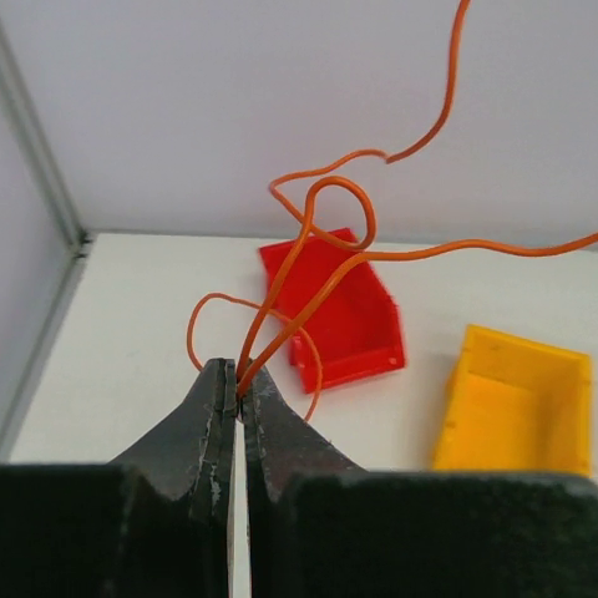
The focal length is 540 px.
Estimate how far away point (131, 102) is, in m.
0.67
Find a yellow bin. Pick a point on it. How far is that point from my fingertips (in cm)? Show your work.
Where the fingertips would meet: pixel (239, 368), depth ~ 14.9 cm
Yellow bin: pixel (517, 426), depth ~ 56.4 cm
Ahead = object depth - fingertip depth = 56.4 - 14.9 = 41.5 cm
Right of the fingertips ~ 29.1 cm
Down from the fingertips ~ 11.4 cm
Distance = sqrt(ahead**2 + right**2 + down**2) = sqrt(41.5**2 + 29.1**2 + 11.4**2) = 52.0 cm
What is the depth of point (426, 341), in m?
0.65
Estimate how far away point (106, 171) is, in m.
0.76
